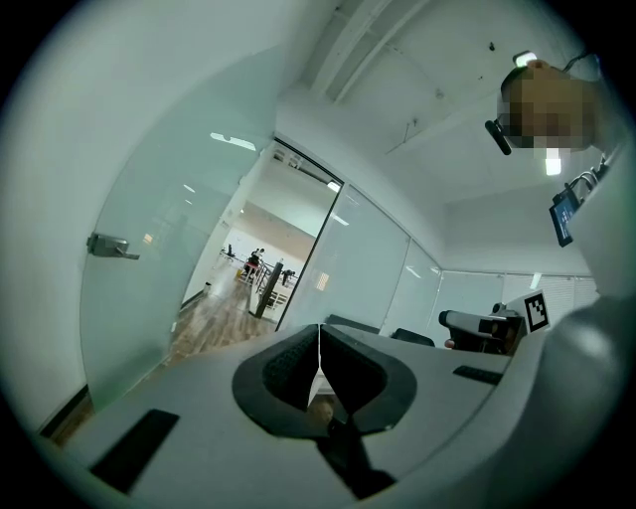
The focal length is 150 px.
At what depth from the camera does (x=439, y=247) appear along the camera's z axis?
223.4cm

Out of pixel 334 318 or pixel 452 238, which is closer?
pixel 334 318

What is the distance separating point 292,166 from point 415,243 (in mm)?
2737

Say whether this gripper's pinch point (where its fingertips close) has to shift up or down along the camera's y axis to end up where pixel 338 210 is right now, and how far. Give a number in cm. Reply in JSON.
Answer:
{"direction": "up", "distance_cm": 48.4}

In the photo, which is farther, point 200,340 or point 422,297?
point 422,297

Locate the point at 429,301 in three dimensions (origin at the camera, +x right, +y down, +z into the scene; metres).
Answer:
(1.870, 0.808, 2.132)

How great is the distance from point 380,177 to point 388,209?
0.409 metres

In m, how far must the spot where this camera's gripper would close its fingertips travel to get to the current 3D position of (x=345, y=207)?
1.485

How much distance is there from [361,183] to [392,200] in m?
0.512

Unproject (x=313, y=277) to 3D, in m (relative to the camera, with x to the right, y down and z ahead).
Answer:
(-0.047, 0.215, 1.330)

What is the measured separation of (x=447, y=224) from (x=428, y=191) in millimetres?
855

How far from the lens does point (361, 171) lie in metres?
1.533

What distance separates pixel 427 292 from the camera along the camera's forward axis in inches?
82.38

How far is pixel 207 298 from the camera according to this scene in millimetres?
2463

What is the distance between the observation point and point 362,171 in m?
1.540

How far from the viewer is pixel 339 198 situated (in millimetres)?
1445

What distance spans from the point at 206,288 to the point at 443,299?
4.496m

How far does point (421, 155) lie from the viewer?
1680 mm

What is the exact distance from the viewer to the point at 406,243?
6.102 ft

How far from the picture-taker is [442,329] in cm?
185.2

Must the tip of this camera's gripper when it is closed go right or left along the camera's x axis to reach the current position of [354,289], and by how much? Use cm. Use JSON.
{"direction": "right", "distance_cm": 35.9}

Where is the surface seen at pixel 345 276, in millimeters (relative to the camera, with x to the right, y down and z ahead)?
(263, 228, 1462)

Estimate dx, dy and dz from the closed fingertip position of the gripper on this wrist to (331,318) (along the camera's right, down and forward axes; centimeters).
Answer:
(11.5, 57.5, 127.4)

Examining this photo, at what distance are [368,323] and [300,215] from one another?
2378 millimetres
